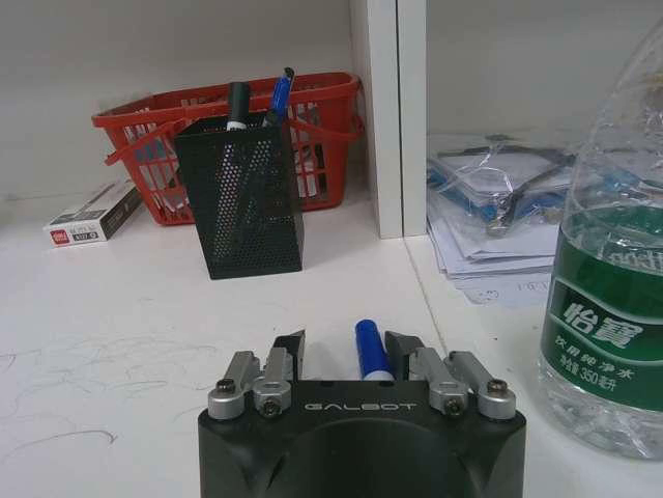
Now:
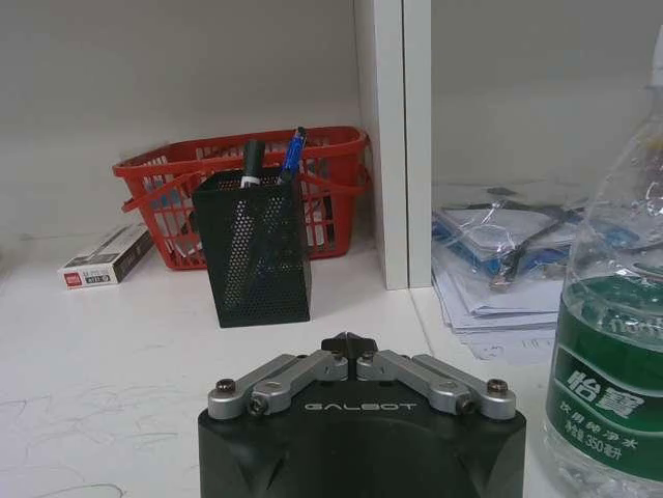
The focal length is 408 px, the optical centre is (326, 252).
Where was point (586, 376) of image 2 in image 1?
[584, 307]
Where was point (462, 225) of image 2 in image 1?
[458, 170]
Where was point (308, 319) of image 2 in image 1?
[300, 268]
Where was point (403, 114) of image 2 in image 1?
[396, 48]
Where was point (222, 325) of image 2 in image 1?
[212, 277]
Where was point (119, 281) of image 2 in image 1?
[107, 238]
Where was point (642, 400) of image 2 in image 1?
[641, 329]
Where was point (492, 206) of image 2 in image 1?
[490, 149]
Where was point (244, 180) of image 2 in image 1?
[230, 125]
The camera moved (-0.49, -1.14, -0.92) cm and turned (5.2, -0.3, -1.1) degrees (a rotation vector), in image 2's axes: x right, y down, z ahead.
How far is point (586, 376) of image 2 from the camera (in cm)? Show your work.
Match in image 1: (584, 307)
Lens distortion: small
Without the rotation = (584, 307) rotated by (-5.2, 0.3, 1.1) degrees = (590, 351)
Shift in y = 351 - 376 = -25 px
Pixels from centre = 351 - 252 = 99 px
Depth = (focal length · move down - pixels from centre · move ahead) / shift = (408 · (-1.14) - 99 · (-0.92)) / (-25) = (-465.12 - (-91.08)) / (-25) = -374.04 / (-25) = 15.0 cm
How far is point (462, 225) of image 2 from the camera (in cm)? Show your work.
Match in image 1: (458, 170)
Lens distortion: small
Without the rotation = (458, 170) rotated by (-5.2, 0.3, 1.1) degrees = (460, 210)
Shift in y = 210 - 225 = -15 px
Pixels from centre = 210 - 252 = -42 px
Depth = (focal length · move down - pixels from centre · move ahead) / shift = (408 · (-1.14) - (-42) · (-0.92)) / (-15) = (-465.12 - 38.64) / (-15) = -503.76 / (-15) = 33.6 cm
